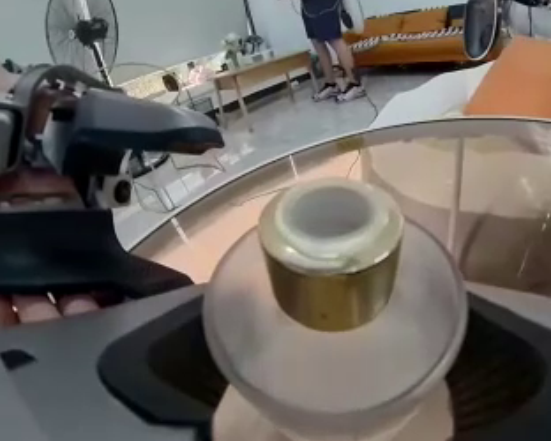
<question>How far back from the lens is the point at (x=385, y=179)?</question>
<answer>It's roughly 34.3 cm from the lens.</answer>
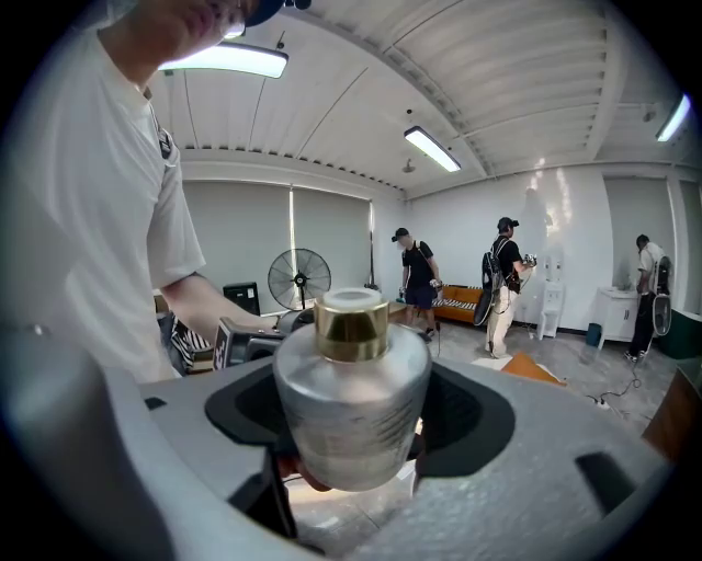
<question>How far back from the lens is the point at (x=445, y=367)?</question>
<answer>It's roughly 7.4 cm from the lens.</answer>
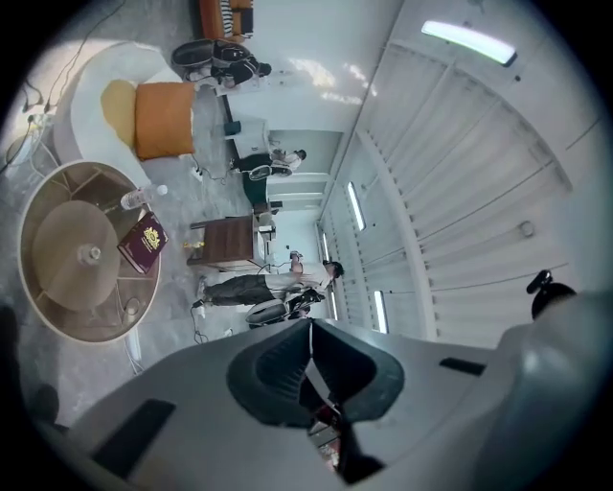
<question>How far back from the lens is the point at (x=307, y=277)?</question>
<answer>It's roughly 145.0 cm from the lens.</answer>
